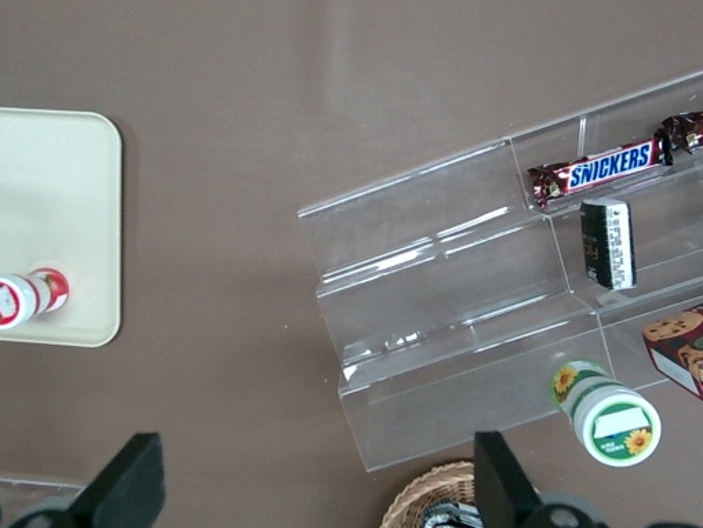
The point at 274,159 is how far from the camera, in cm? It's 57.2 cm away.
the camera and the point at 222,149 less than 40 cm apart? no
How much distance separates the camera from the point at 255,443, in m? 0.629 m, roughly.
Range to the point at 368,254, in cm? It's about 58.0 cm away.
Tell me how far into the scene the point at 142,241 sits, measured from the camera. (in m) About 0.598 m from the camera.
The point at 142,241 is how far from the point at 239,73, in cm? Roughly 20.8 cm.
